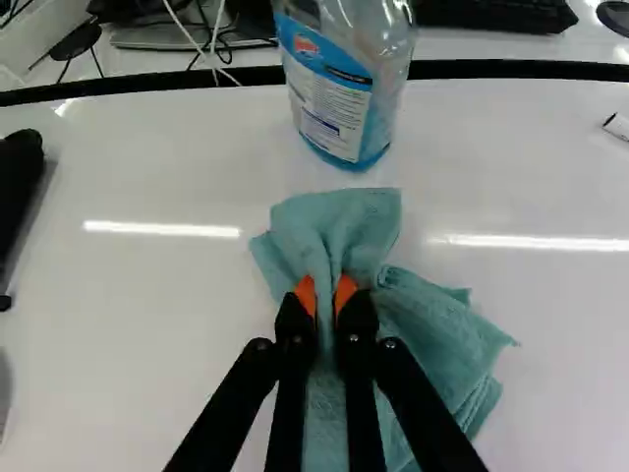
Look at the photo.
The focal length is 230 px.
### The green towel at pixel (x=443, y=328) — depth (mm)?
179 mm

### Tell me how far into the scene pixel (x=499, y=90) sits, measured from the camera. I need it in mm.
272 mm

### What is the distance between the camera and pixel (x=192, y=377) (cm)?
19 cm

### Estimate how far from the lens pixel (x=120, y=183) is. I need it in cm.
26 cm

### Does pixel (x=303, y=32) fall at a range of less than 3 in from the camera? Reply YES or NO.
NO

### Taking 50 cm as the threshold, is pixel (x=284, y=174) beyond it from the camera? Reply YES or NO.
NO

